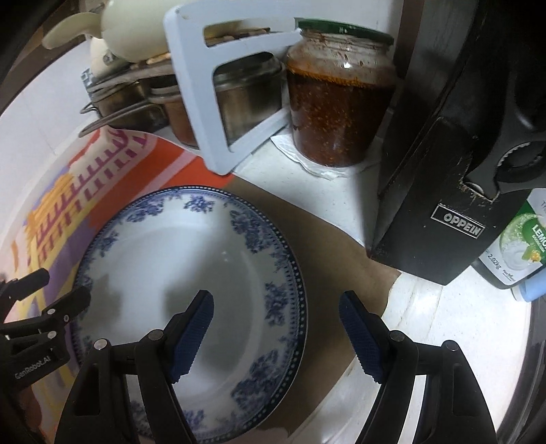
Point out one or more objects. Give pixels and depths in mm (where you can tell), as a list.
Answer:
- lemon-labelled bottle [515, 246]
- black block labelled OPPEIN [443, 191]: 81 mm
- plate [177, 252]: 155 mm

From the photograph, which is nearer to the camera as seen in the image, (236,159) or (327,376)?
(327,376)

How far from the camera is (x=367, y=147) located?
0.586 feet

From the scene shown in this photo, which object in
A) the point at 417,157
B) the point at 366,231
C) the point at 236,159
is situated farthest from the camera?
the point at 236,159

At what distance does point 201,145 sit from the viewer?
14.9 cm

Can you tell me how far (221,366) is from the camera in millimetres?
115

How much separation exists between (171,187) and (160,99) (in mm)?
93

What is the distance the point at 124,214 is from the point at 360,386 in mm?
243

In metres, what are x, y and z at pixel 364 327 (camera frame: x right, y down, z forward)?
(0.038, 0.040, 0.079)

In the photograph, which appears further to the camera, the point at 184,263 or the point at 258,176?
the point at 258,176

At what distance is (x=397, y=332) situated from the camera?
0.071m

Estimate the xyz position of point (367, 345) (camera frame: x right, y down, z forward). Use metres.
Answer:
(0.038, 0.046, 0.074)

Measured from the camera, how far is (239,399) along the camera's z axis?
96mm

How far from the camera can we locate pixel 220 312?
0.438ft

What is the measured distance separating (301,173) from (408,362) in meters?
0.179

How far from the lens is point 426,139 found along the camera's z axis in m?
0.071

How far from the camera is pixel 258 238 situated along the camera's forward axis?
0.489 feet

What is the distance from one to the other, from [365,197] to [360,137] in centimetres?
5.6
